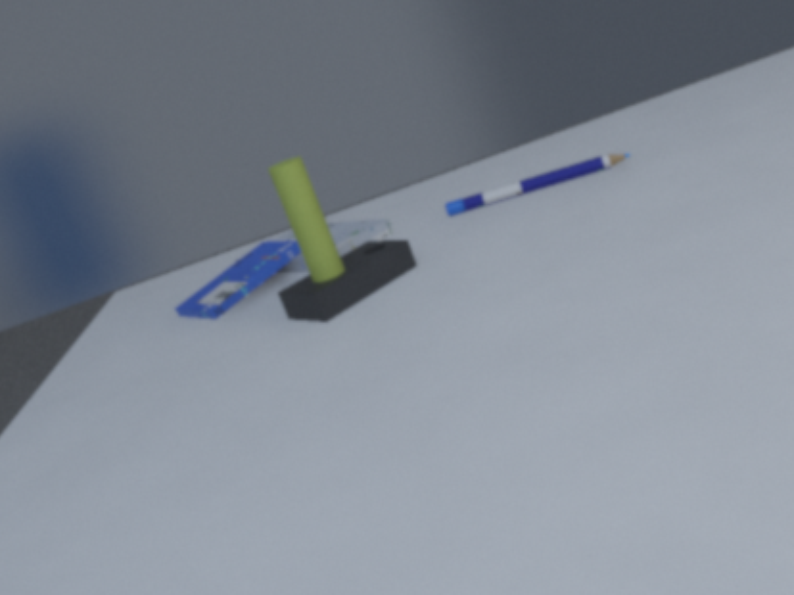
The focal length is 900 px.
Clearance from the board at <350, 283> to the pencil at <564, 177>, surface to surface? About 0.073 m.
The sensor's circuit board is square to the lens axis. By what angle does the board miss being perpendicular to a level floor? About 17 degrees.
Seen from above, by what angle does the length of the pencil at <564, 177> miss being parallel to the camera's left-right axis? About 8 degrees.
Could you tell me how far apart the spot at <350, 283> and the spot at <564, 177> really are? About 0.170 m.
